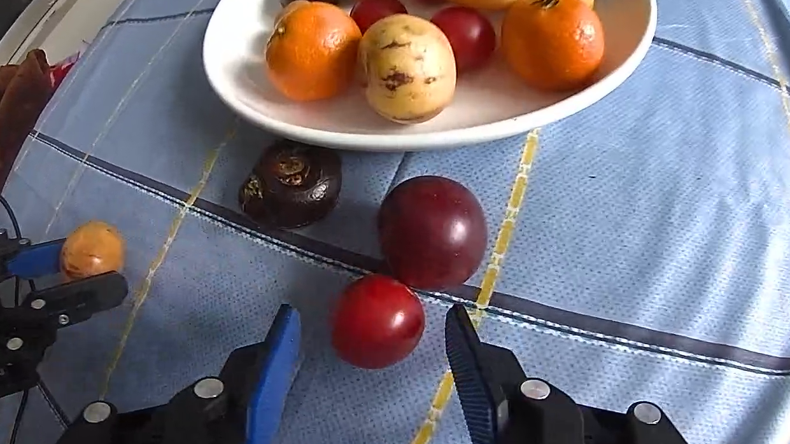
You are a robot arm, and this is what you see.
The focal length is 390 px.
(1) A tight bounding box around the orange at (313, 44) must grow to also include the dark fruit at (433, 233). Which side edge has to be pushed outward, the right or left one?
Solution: Right
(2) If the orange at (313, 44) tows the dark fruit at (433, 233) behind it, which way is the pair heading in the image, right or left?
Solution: Left
